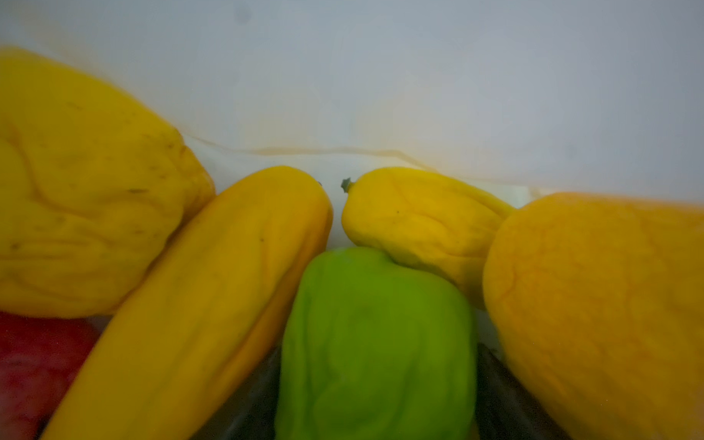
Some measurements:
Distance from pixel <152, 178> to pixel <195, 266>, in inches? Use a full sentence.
The real-world distance between pixel <195, 266> and pixel <152, 178> is approximately 1.2 in.
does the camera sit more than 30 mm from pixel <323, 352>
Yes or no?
Yes.
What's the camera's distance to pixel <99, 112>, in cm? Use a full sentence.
The distance from the camera to pixel <99, 112> is 8.8 cm.
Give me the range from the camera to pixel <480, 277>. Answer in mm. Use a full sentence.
In camera coordinates, pixel <480, 277> has a depth of 92 mm.
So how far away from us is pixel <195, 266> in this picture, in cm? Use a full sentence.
Pixel <195, 266> has a depth from the camera of 9.1 cm.
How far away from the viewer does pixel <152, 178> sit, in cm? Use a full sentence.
In this image, the depth of pixel <152, 178> is roughly 8.8 cm.
